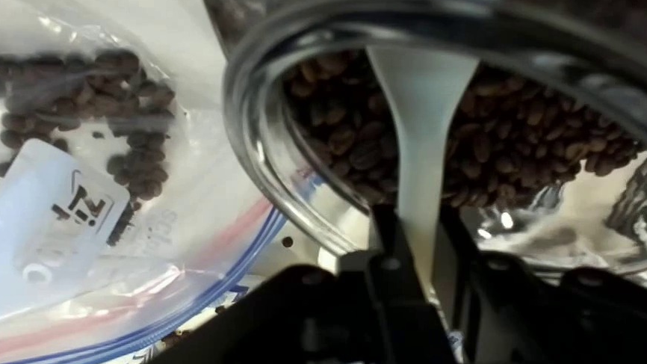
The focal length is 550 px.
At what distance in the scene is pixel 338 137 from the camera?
0.176 m

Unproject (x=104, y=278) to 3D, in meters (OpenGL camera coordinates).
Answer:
(-0.081, -0.035, -0.200)

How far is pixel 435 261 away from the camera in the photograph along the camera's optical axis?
0.505 ft

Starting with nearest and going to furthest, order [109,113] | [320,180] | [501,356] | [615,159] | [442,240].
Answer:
[501,356] → [442,240] → [320,180] → [615,159] → [109,113]

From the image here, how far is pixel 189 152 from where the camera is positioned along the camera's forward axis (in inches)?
11.14

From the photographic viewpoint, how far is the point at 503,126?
0.192 metres

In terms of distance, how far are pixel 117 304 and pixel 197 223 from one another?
4.07 inches

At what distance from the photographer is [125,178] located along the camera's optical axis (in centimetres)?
28.3

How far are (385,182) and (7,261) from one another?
13.3 cm

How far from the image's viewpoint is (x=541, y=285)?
12.2 centimetres

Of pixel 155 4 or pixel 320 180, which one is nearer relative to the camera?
pixel 320 180

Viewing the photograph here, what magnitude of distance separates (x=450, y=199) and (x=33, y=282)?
0.150 m

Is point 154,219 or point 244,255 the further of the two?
point 154,219

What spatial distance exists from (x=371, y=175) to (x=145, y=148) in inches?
5.45

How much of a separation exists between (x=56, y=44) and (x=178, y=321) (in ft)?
0.423

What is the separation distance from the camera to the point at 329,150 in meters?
0.179

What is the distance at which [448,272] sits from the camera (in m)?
0.142

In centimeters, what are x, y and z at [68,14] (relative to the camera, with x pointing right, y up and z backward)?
(-10.2, 6.7, -21.8)

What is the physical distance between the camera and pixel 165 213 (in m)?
0.308

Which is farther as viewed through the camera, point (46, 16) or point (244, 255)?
point (244, 255)

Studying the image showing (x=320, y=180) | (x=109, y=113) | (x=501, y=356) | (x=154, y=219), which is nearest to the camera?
(x=501, y=356)

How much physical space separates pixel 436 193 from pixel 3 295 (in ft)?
0.496

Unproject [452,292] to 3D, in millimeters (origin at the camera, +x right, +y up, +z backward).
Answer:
(33, -28, -139)
